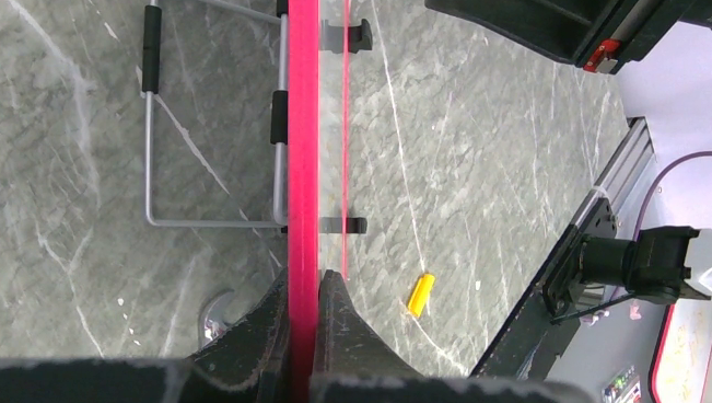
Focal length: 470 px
Operator: At what distance from the camera does the point at x=416, y=8 appear?
Robot: Close to 45.3 cm.
Operator: Tell me which of the point at x=163, y=16 and the point at x=703, y=184 sits nearer to the lens.
Robot: That would be the point at x=163, y=16.
Operator: i need the depth for the point at x=664, y=302
Robot: I'd estimate 57.1 cm.
